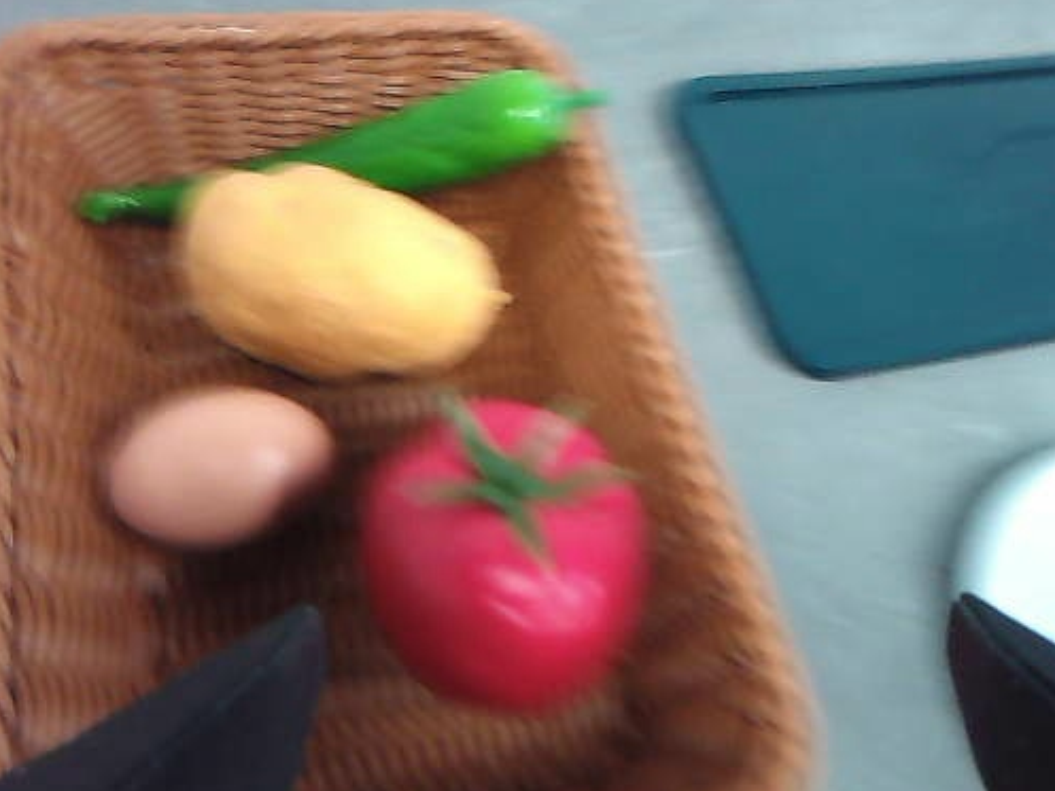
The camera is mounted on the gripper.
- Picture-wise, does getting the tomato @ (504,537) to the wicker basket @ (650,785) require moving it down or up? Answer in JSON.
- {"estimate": "down"}
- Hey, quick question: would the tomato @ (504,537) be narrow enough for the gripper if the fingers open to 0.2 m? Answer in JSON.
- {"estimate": true}
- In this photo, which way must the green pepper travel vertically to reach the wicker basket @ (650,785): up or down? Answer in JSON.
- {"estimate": "down"}
